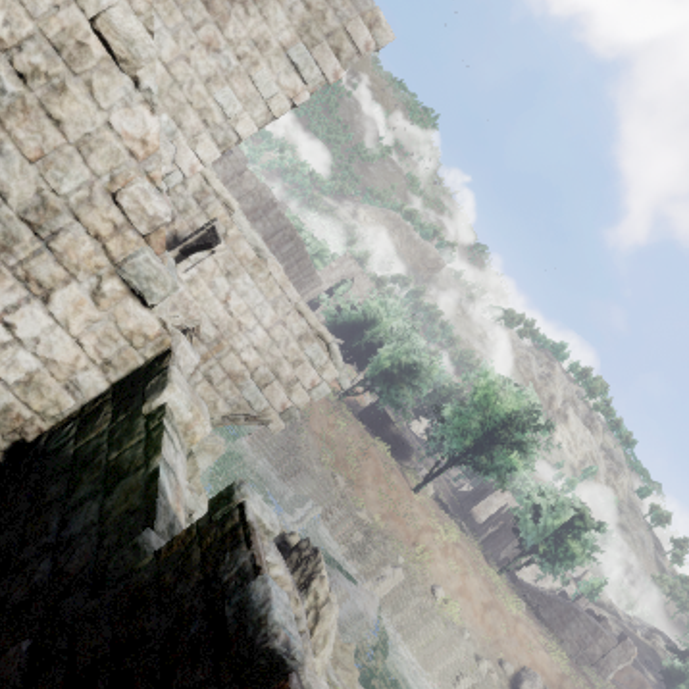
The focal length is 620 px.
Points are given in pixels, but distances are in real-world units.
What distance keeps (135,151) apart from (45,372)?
2.97 meters

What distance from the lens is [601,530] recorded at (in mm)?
52197

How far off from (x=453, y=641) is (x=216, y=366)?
120 feet

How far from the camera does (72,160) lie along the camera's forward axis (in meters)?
6.76

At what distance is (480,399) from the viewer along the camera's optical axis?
4862 cm

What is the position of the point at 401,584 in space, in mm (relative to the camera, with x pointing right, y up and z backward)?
(3597, -14982, -42831)

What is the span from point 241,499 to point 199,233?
26.8 ft

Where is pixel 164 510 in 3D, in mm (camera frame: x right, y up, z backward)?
(-1604, -1421, -5771)

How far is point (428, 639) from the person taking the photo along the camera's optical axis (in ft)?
136

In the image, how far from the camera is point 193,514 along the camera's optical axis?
14639 millimetres

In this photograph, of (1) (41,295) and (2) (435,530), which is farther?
(2) (435,530)

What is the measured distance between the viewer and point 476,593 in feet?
159

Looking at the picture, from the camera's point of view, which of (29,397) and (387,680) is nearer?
(29,397)

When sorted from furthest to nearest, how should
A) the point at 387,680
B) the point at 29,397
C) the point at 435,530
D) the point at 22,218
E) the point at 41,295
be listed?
1. the point at 435,530
2. the point at 387,680
3. the point at 29,397
4. the point at 41,295
5. the point at 22,218

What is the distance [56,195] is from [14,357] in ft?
6.78

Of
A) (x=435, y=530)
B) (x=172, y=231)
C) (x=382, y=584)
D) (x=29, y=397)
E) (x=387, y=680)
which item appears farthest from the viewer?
(x=435, y=530)

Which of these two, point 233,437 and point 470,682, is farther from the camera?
point 470,682

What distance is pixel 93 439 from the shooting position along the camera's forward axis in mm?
7207

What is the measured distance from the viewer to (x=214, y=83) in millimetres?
11086

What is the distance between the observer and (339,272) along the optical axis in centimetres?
7011

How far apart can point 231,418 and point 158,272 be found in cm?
727

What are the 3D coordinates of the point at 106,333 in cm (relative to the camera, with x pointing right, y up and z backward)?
(-299, 18, -778)

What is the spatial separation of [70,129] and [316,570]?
34.6 ft
